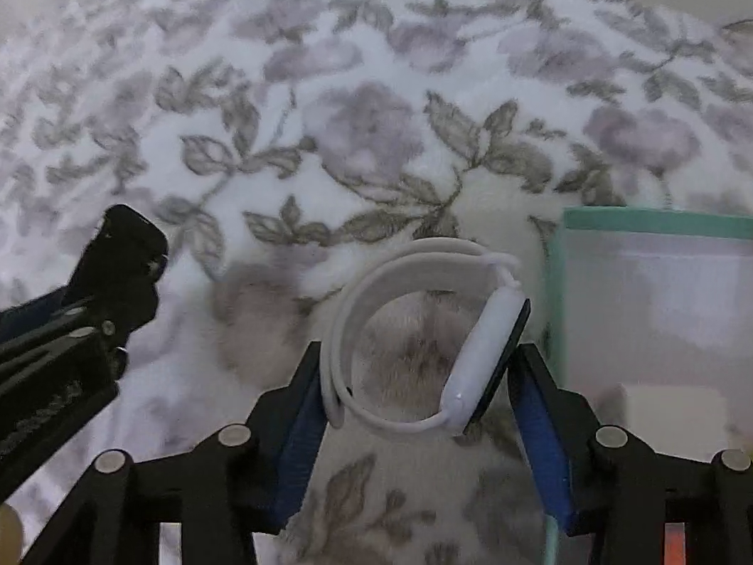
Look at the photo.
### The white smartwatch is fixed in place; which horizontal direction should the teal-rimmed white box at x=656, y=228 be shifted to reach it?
left

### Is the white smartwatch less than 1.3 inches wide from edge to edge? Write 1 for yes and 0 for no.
0

